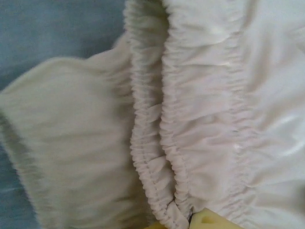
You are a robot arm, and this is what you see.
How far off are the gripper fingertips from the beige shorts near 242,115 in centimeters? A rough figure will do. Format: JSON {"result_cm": 7}
